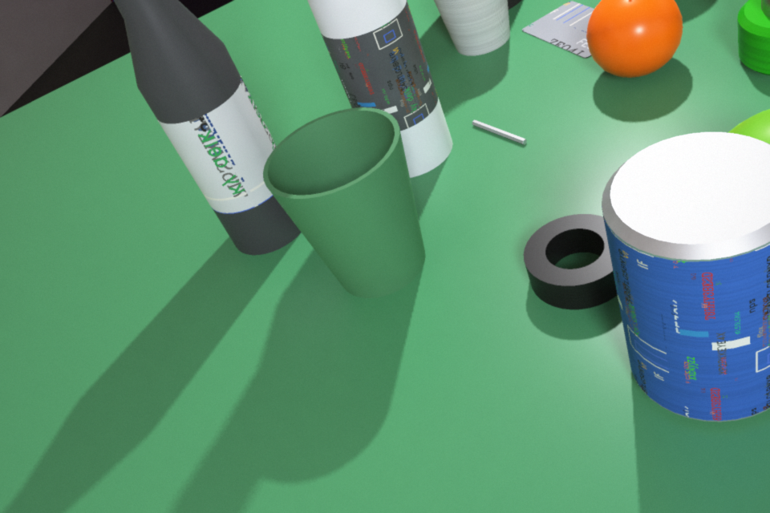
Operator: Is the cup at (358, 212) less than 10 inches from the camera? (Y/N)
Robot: N
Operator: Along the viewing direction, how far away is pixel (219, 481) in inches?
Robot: 16 inches
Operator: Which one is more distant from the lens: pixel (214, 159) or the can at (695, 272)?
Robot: pixel (214, 159)
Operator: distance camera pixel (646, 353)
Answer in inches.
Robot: 13 inches
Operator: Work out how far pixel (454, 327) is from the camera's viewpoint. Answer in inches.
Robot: 17 inches
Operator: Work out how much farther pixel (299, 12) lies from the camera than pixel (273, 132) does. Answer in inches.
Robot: 7 inches
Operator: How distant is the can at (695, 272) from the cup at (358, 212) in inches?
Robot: 7 inches
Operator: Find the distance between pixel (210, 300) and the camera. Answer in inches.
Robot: 21 inches
